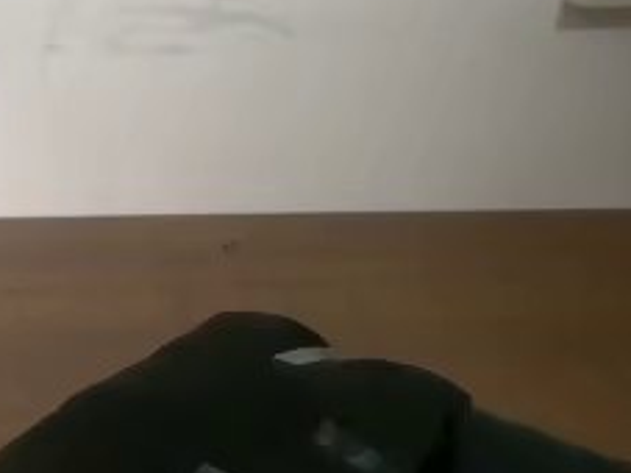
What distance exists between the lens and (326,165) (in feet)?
2.112

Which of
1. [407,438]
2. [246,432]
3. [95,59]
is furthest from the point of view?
[95,59]

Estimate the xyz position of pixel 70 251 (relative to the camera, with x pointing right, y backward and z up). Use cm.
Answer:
(-15.5, -56.1, -0.9)

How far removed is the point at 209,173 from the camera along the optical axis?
62.4cm

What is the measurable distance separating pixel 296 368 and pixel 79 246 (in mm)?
249

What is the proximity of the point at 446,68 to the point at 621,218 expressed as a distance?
0.581 feet

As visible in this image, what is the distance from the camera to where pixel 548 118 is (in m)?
0.671

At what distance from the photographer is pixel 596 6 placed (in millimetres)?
641

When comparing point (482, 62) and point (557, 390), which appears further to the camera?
point (482, 62)

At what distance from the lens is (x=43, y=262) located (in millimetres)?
544

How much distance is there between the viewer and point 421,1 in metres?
0.612

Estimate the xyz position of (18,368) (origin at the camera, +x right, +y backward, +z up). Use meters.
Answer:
(-0.148, -0.433, -0.066)

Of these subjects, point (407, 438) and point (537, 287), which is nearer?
point (407, 438)

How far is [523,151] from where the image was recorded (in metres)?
0.677

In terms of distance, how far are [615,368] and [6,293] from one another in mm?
332

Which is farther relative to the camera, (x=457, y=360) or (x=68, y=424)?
(x=457, y=360)

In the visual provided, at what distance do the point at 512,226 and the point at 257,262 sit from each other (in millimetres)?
194

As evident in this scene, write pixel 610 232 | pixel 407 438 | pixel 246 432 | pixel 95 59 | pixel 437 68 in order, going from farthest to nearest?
pixel 610 232 > pixel 437 68 > pixel 95 59 > pixel 407 438 > pixel 246 432

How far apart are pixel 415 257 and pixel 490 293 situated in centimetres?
5.7

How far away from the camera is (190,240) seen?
0.597m

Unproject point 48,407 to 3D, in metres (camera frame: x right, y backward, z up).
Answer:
(-0.125, -0.407, -0.080)

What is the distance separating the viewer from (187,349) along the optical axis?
1.278 ft

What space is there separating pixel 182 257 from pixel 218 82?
0.386 feet
